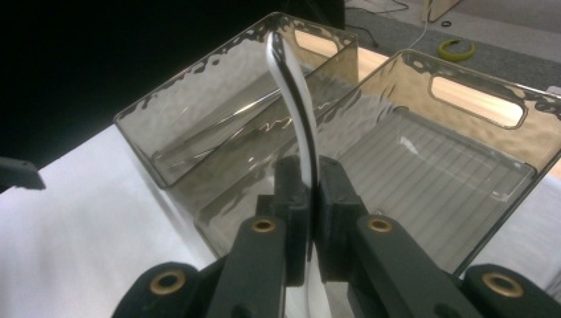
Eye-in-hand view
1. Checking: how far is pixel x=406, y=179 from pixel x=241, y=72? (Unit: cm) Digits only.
27.0
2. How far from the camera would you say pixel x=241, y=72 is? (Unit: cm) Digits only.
41.8
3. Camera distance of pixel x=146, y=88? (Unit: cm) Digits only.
53.2
